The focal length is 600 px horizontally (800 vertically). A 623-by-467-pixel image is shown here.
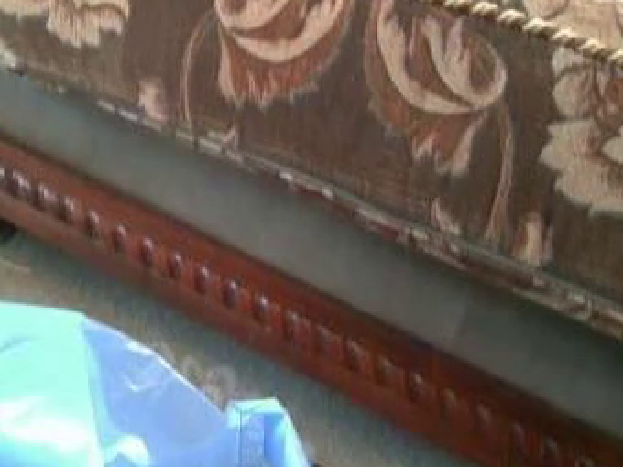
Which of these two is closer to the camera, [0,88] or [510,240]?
[510,240]

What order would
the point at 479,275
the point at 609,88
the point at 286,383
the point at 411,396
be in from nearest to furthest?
1. the point at 609,88
2. the point at 479,275
3. the point at 411,396
4. the point at 286,383

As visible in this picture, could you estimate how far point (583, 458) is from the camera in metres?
0.683

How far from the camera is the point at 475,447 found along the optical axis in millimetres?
702

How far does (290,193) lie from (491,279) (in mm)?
236

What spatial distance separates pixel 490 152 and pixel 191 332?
0.493m

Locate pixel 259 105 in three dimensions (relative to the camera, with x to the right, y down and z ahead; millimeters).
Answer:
(-53, -95, 602)

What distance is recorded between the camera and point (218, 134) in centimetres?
61.8

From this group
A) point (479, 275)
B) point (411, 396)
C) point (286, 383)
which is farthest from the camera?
point (286, 383)

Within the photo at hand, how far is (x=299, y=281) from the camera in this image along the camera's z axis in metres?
0.730

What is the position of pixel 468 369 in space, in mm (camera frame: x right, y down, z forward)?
(180, 119, 699)

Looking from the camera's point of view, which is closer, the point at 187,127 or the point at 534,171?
the point at 534,171

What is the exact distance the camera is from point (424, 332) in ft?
2.316

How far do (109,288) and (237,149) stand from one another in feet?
1.281

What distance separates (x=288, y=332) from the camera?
728 mm

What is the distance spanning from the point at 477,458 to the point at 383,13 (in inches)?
15.61

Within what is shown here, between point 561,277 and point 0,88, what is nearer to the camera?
point 561,277

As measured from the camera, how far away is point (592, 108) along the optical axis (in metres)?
0.554

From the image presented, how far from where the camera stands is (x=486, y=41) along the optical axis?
1.856 feet

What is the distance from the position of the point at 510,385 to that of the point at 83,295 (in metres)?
0.594

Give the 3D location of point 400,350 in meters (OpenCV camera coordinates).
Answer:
(0.104, 0.105, 0.708)

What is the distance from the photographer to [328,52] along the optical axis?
58.6 centimetres

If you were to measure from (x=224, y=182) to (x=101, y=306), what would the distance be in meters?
0.274
